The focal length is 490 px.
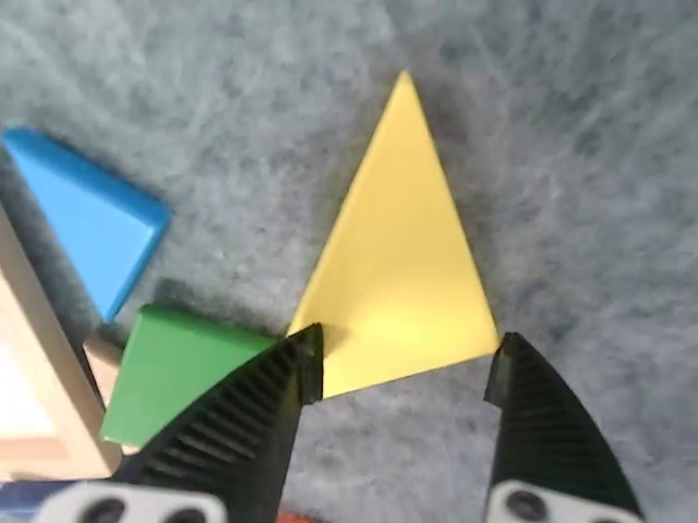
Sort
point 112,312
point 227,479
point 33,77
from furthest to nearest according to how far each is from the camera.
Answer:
point 112,312
point 33,77
point 227,479

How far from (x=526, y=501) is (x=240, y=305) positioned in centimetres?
8.0

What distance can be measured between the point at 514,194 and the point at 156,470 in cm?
8.7

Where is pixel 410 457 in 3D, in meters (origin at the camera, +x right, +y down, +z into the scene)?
(0.021, 0.062, 0.154)

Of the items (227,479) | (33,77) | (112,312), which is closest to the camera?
(227,479)

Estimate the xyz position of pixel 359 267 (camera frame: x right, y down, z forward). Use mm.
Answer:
(4, 3, 116)

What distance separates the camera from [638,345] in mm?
128

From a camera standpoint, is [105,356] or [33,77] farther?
[105,356]

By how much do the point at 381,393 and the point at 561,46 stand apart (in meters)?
0.097

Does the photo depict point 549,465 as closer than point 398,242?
Yes

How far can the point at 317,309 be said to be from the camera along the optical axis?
123 millimetres

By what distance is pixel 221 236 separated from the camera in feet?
0.384

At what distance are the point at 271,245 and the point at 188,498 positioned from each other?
0.194ft

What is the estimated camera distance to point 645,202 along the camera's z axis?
0.108m

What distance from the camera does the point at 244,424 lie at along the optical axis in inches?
3.55

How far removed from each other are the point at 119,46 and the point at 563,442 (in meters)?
0.109

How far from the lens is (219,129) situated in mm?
103

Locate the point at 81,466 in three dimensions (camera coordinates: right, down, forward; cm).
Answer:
(-7.7, 6.2, 14.5)

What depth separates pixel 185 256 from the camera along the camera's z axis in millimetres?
121

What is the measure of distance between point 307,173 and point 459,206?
35 millimetres

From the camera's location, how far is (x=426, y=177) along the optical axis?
10.4 centimetres

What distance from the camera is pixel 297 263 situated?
0.392 feet
